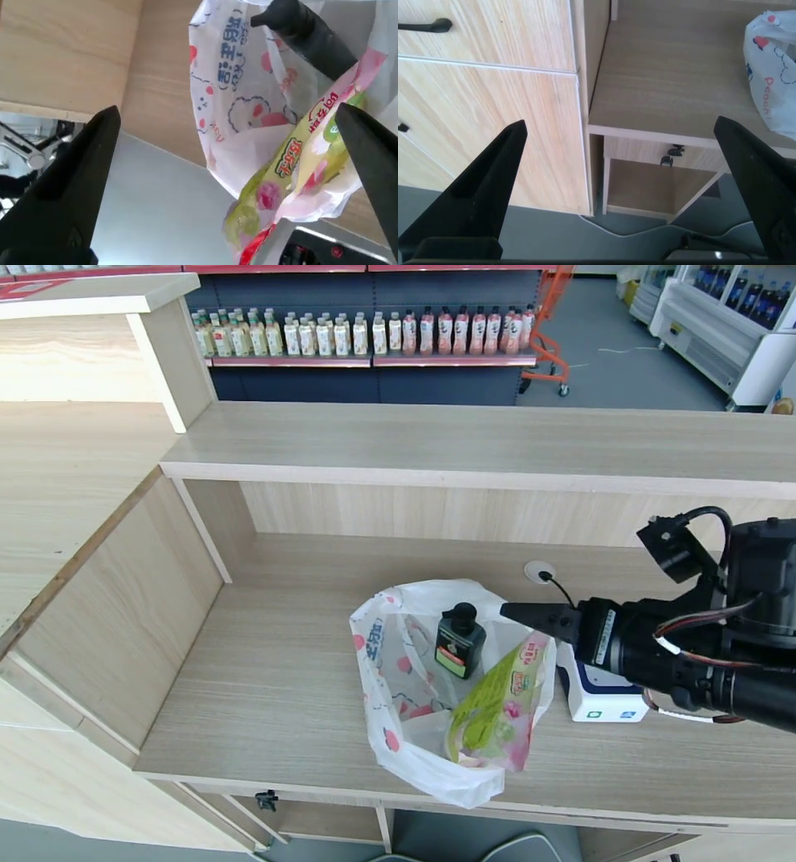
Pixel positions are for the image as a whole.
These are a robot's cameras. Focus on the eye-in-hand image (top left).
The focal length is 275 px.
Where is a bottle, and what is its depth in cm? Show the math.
Location: (311, 36)
Opposite edges: (295, 52), (319, 17)
Apparent span = sqrt((319 - 295)**2 + (52 - 17)**2) = 42 px
Actual span ~ 3.7 cm
Distance from the camera = focal length * actual span / apparent span = 275 * 3.7 / 42 = 24.2 cm
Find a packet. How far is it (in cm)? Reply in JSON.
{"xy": [307, 153], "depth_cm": 19.6}
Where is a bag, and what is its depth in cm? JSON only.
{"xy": [217, 70], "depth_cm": 40.0}
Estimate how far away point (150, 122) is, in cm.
53.6
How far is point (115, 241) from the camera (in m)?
1.698
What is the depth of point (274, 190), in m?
0.206
